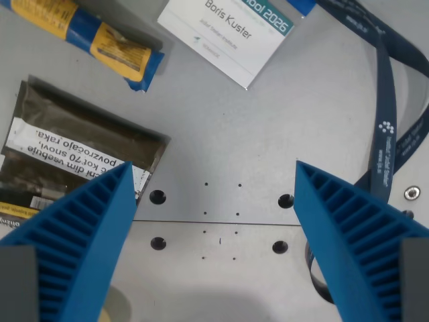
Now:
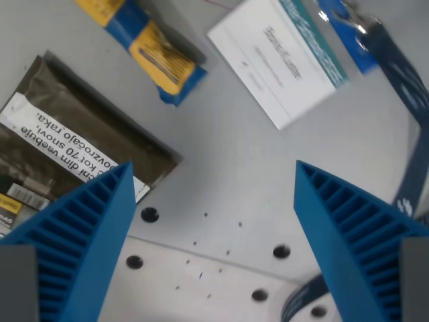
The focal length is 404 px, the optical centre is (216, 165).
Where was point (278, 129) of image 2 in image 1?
[244, 87]
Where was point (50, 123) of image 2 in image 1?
[49, 136]
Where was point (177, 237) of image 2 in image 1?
[187, 212]
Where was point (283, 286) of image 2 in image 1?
[298, 234]
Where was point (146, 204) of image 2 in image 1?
[151, 189]
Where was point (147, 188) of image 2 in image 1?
[147, 173]
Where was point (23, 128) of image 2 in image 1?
[29, 147]
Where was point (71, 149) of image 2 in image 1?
[73, 155]
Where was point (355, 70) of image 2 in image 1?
[297, 15]
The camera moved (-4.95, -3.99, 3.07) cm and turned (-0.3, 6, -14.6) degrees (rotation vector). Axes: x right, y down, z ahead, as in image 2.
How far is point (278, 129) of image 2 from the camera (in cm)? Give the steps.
Same point in image 1: (244, 87)
Lens distortion: small
Corrected for the turn = (244, 87) rotated by (0.3, -6, 14.6) degrees = (221, 89)
Parallax in x = 221 - 278 = -57 px
Pixels from centre = 221 - 216 = 5 px
Depth = (focal length * move right - pixels from centre * move ahead) / parallax = (404 * (-4.95) - 5 * 3.07) / (-57) = (-1999.8 - 15.35) / (-57) = -2015.15 / (-57) = 35.4 cm
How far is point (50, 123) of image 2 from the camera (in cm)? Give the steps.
Same point in image 1: (49, 136)
Lens distortion: small
Corrected for the turn = (49, 136) rotated by (0.3, -6, 14.6) degrees = (11, 84)
Parallax in x = 11 - 50 = -39 px
Pixels from centre = 11 - 216 = -205 px
Depth = (focal length * move right - pixels from centre * move ahead) / parallax = (404 * (-4.95) - (-205) * 3.07) / (-39) = (-1999.8 - (-629.35)) / (-39) = -1370.45 / (-39) = 35.1 cm
